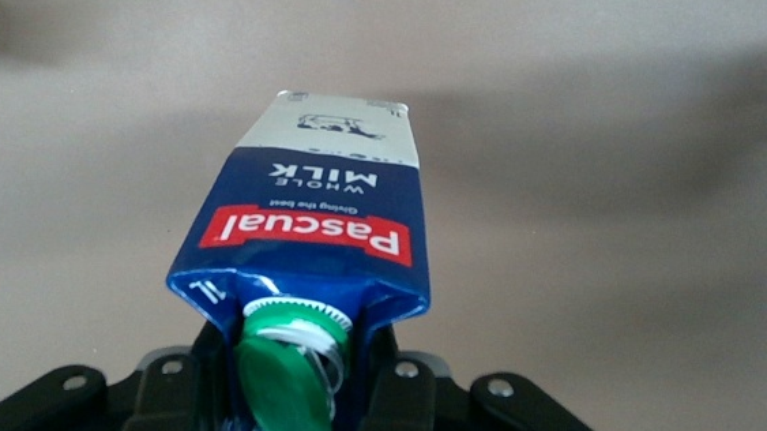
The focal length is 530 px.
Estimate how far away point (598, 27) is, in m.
0.474
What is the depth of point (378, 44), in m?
0.484
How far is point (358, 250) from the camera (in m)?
0.135
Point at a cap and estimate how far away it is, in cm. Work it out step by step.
Pixel: (290, 397)
Endpoints: (238, 375), (330, 387)
Size in the image = √((330 − 238)² + (387 − 375)²) = 93 px
Real size ≈ 2.3 cm
Distance from the camera = focal length × real size / size in the image = 530 × 2.3 / 93 = 13.1 cm
